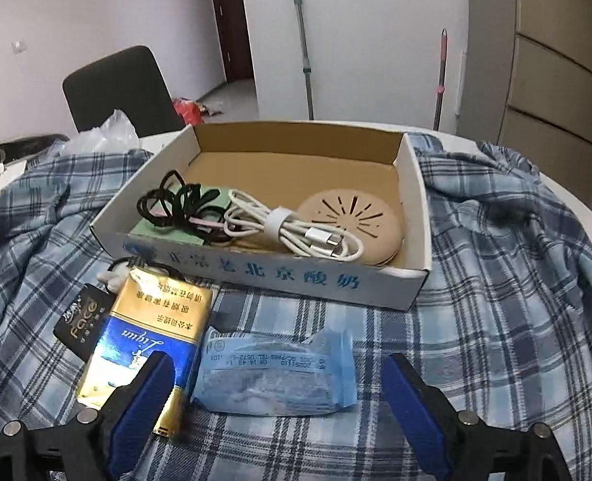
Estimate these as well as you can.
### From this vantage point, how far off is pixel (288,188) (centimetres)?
27.4cm

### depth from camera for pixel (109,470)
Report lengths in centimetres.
4.4cm

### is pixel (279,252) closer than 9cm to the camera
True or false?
False

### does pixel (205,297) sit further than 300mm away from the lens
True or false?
False

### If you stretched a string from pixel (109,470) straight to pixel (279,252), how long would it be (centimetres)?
18.1cm

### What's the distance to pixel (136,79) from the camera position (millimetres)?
811mm

